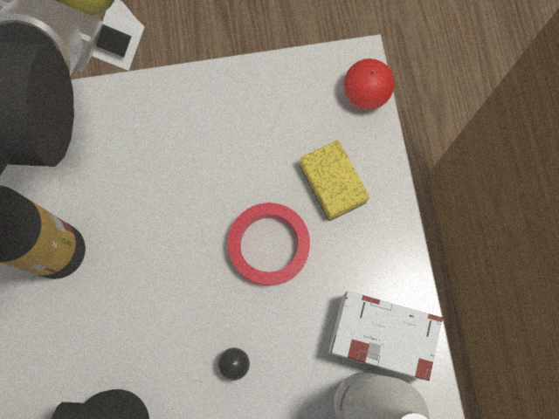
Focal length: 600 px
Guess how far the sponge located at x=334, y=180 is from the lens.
79.0 centimetres
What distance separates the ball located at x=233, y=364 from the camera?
72.8 centimetres
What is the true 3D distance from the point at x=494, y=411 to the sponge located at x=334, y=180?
97.8 centimetres
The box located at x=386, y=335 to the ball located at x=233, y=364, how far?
18.6 centimetres
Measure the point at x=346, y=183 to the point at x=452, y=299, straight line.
99.1 centimetres
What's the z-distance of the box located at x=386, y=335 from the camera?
71.4 centimetres
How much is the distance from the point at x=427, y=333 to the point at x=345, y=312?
9.9 centimetres
